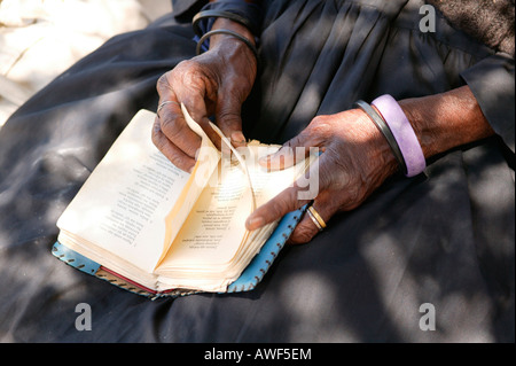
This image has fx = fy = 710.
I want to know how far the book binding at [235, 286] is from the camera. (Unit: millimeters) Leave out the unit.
532
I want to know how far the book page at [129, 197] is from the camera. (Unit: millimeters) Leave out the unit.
585
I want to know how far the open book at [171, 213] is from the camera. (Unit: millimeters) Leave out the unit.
531
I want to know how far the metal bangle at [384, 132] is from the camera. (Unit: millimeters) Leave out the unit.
565
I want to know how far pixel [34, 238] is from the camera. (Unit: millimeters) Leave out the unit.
595
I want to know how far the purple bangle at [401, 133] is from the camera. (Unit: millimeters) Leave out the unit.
563
